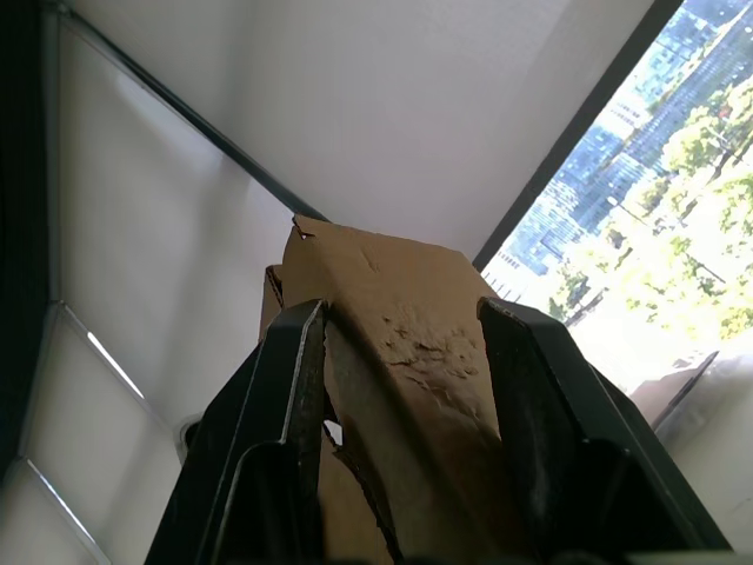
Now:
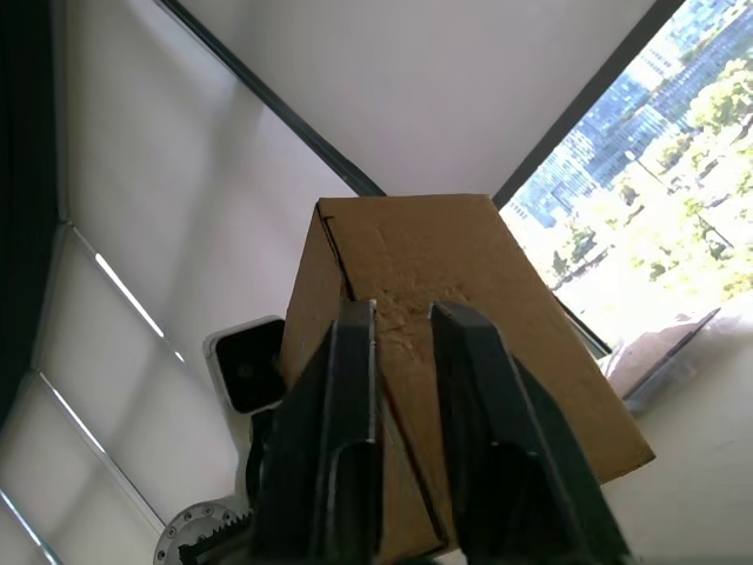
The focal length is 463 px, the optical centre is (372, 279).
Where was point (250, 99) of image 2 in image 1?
[236, 173]
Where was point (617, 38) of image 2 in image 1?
[582, 96]
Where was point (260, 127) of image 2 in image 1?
[247, 200]
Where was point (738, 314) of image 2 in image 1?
[737, 356]
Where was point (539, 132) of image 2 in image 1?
[518, 187]
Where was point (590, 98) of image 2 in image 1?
[565, 147]
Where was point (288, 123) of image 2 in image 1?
[275, 192]
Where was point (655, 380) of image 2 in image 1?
[663, 431]
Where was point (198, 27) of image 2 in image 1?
[185, 109]
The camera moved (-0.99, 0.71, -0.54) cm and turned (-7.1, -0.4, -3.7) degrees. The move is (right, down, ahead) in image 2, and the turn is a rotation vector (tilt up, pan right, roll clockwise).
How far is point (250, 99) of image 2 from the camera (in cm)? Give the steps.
Same point in image 1: (236, 173)
Lens distortion: small
Without the rotation = (236, 173) rotated by (7.1, 0.4, 3.7) degrees = (244, 102)
Parallax in x = 244 - 250 = -6 px, too small to triangulate
Depth ≈ 86.4 cm
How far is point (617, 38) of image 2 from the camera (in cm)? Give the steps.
Same point in image 1: (582, 96)
Lens distortion: small
Without the rotation = (582, 96) rotated by (7.1, 0.4, 3.7) degrees = (612, 40)
Parallax in x = 612 - 617 = -5 px, too small to triangulate
Depth ≈ 51.4 cm
